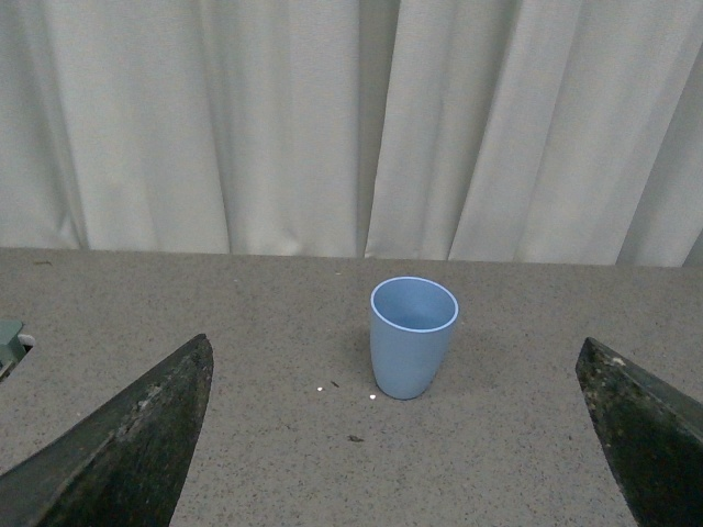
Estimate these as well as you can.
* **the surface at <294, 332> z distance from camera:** 51 cm
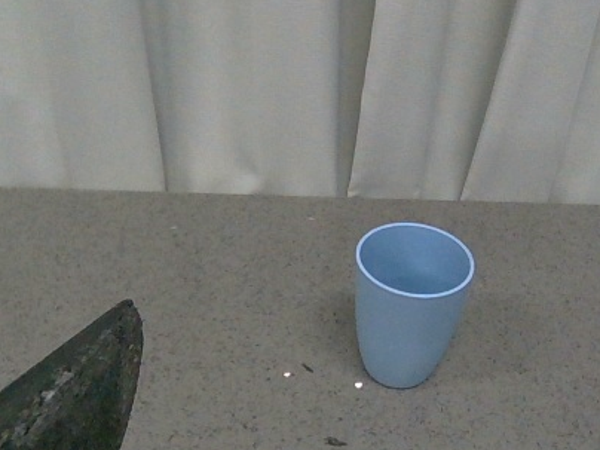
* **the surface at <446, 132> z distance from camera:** 61 cm
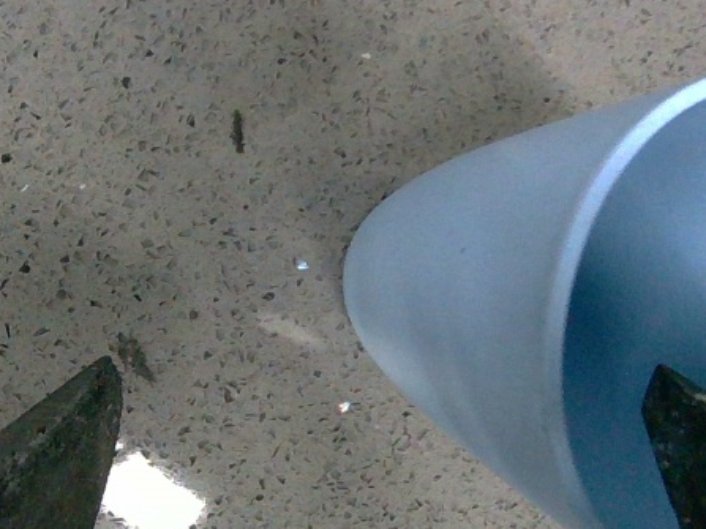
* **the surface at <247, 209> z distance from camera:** 17 cm
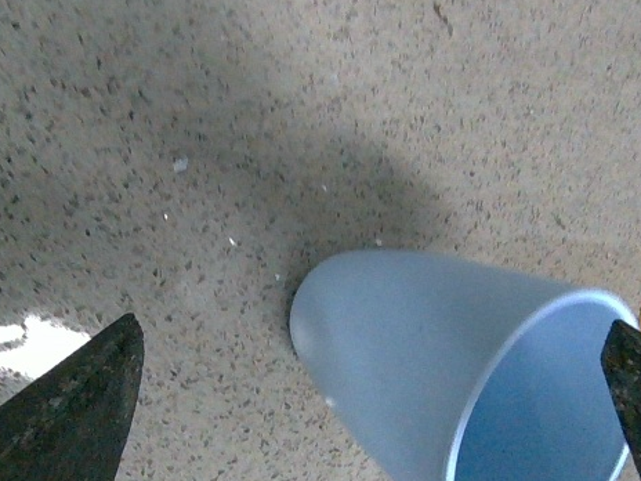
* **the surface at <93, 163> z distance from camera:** 17 cm
